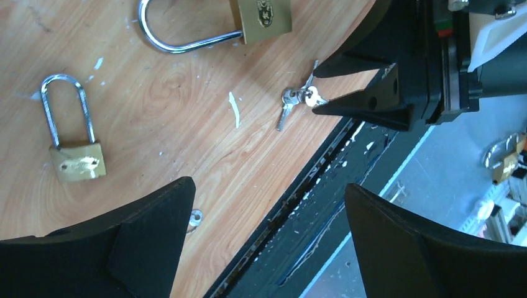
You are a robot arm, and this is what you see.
Which one is deeper in the image, the padlock at [77, 158] or the key at [289, 99]? key
Okay, and how long is the padlock at [77, 158]? In inches, please. Roughly is fine. Leave out the unit. 3
how far between the shackle at [57, 77] and the padlock at [77, 158]
In inches, please. Roughly is fine. Leave out the unit. 2
